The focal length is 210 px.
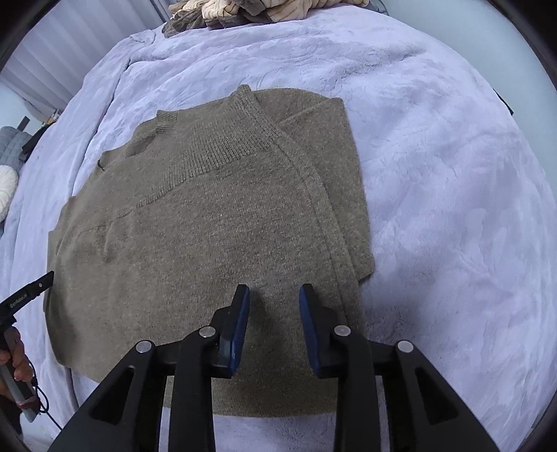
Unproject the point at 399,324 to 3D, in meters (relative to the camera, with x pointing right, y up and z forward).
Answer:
(0.081, -0.057, 0.112)

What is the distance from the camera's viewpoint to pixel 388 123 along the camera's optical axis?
146mm

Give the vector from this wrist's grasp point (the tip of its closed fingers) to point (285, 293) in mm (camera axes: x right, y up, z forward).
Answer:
(7, 0, 3)

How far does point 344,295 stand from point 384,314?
0.03 metres

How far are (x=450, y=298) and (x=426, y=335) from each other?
30 mm

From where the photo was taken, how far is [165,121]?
0.646 feet

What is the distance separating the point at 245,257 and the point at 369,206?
9.5 cm

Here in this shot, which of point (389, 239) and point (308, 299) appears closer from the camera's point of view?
point (308, 299)

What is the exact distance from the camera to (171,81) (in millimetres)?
220

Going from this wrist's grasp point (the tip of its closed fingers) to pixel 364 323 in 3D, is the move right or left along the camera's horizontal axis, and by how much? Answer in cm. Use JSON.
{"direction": "right", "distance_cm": 5.6}

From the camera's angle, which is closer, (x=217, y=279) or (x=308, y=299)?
(x=308, y=299)

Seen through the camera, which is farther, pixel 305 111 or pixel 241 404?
pixel 305 111

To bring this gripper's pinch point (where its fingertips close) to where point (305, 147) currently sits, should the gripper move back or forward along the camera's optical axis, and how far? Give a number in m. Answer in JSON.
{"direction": "forward", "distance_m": 0.023}

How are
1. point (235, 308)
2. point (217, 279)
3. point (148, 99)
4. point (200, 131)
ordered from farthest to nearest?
point (148, 99) > point (200, 131) > point (217, 279) > point (235, 308)

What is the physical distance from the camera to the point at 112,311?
154 mm

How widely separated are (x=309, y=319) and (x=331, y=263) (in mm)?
49

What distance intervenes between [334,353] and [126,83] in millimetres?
614

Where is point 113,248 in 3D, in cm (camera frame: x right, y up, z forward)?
(-16.4, -1.3, 17.4)

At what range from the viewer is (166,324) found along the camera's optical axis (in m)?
0.14

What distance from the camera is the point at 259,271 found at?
13.9 centimetres

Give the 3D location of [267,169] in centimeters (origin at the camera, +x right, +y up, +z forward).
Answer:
(-0.4, 5.0, 15.5)

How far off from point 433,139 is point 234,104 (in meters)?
0.18

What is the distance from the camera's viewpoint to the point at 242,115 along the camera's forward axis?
16.9 centimetres

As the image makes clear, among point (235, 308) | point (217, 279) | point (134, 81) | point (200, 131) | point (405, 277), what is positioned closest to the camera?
point (235, 308)

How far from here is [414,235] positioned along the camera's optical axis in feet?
0.40

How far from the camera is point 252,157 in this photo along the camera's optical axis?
16.0 cm

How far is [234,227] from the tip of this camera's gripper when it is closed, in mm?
56
